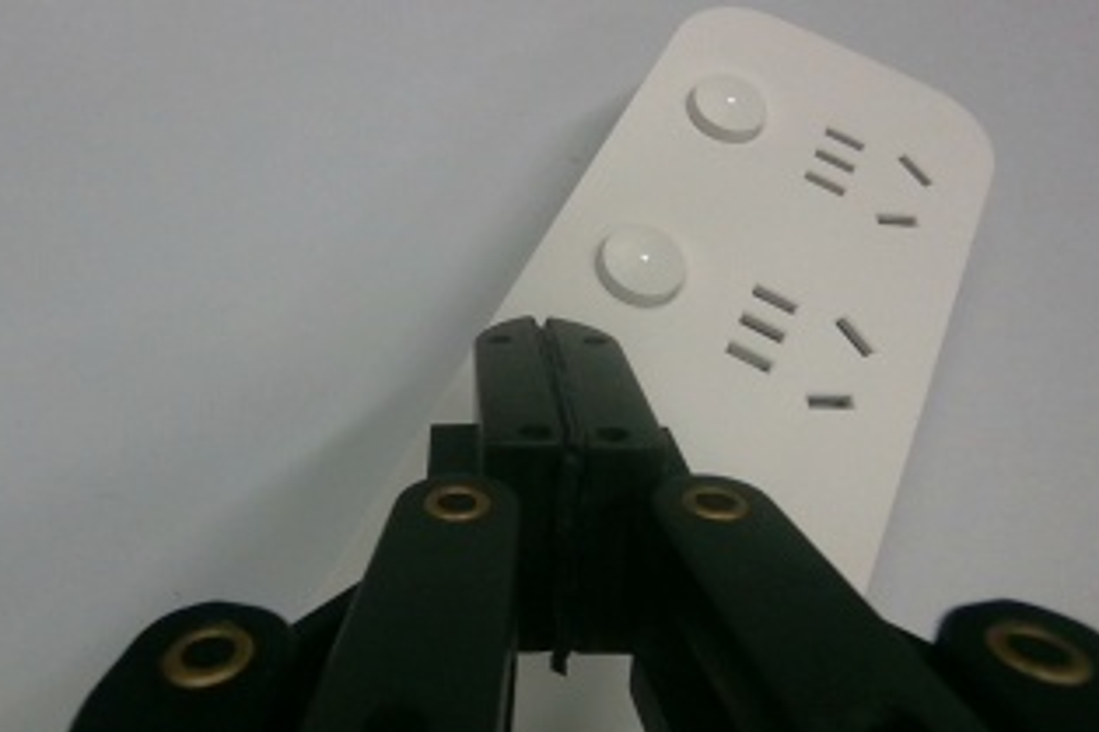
**With columns numbered from the right edge, is the column shift that would bring the power strip to the centre negative or positive?**
Positive

**Sharing only one half of the picture, right or left, which half would mostly show the power strip?**
Right

